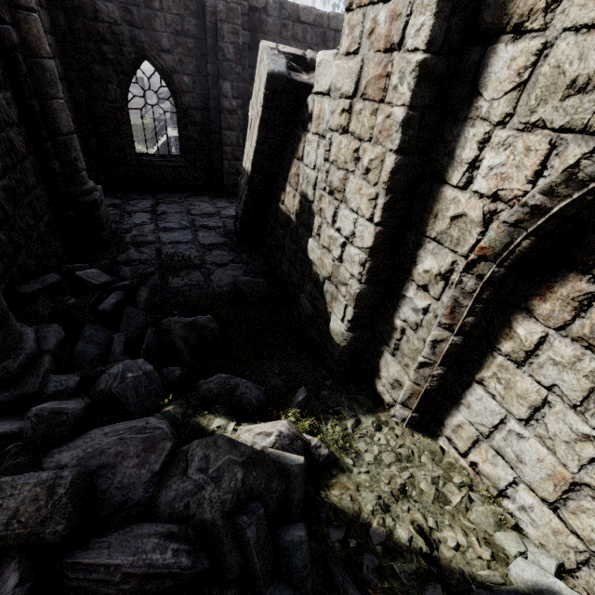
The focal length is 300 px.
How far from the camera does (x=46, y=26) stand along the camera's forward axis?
733 centimetres

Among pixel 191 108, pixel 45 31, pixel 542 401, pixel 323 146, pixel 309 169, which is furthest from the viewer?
pixel 191 108

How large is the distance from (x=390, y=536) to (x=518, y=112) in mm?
3272

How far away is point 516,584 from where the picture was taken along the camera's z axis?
2211 millimetres

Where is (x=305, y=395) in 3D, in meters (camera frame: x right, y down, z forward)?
(0.09, 1.14, 3.45)

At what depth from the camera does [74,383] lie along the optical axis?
9.66 ft

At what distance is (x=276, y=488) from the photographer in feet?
7.23

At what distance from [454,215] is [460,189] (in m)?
0.20

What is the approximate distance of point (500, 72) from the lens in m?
2.01

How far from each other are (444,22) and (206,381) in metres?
3.86

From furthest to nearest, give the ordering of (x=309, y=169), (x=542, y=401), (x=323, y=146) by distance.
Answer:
1. (x=309, y=169)
2. (x=323, y=146)
3. (x=542, y=401)

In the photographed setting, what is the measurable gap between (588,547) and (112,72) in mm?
13421

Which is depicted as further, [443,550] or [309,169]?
[309,169]

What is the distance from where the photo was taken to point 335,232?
360cm

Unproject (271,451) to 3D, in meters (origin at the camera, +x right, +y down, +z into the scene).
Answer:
(-0.21, 1.28, 2.48)

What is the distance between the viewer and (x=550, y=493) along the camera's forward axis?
231 centimetres

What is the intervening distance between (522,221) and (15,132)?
711 centimetres

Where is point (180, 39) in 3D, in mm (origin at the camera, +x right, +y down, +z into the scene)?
(-3588, -7933, 9148)

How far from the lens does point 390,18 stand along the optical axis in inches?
93.2

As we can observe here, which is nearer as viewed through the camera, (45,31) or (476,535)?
(476,535)

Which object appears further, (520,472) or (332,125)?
(332,125)

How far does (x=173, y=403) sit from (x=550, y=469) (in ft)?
10.8

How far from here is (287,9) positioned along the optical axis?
31.8ft
